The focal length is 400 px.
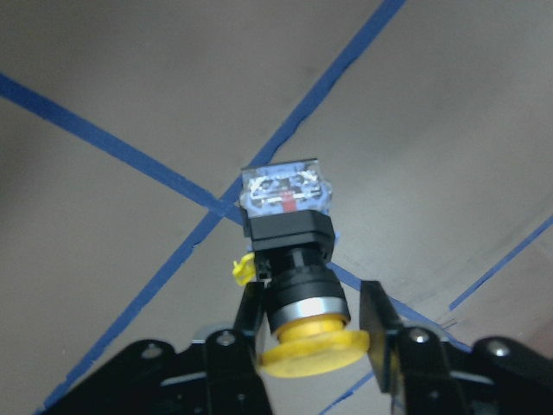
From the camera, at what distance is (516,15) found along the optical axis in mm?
229

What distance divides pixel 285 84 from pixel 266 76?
0.011 metres

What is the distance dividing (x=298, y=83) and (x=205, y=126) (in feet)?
0.180

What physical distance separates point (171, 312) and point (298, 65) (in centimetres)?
18.3

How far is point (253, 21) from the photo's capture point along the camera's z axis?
19.3 cm

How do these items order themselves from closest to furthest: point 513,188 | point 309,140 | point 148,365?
point 148,365
point 309,140
point 513,188

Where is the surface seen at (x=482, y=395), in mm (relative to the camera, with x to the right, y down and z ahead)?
(48, 46, 97)

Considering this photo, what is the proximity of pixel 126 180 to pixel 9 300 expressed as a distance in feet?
0.350

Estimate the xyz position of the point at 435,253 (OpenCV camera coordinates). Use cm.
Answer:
(12.1, 3.8, 32.0)

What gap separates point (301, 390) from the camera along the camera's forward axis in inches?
14.78

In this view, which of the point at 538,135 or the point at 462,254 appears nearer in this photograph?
the point at 538,135

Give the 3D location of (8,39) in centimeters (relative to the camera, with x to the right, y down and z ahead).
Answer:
(-11.7, -7.1, 17.1)

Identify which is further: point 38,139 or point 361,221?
point 361,221

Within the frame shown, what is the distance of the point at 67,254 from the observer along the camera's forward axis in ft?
0.764

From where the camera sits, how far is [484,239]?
32.7cm

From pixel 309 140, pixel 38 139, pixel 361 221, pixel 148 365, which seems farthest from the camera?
pixel 361 221

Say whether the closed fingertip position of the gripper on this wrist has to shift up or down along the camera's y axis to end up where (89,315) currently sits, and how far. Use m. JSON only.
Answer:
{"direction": "down", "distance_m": 0.032}

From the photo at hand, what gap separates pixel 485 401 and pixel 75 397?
0.095m

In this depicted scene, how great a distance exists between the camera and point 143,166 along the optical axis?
0.711 ft

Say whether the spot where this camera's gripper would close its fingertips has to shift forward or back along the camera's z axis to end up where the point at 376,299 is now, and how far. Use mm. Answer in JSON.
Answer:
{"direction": "back", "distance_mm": 20}

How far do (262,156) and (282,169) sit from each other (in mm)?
76

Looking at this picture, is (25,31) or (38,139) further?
(38,139)

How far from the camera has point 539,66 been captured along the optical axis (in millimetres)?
252

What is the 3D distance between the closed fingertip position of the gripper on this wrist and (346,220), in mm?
125

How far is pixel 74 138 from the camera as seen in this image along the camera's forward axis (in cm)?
20.0

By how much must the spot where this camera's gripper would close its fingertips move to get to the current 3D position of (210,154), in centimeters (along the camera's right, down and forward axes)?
(-5.2, -6.7, 6.5)

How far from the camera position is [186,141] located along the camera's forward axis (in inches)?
8.50
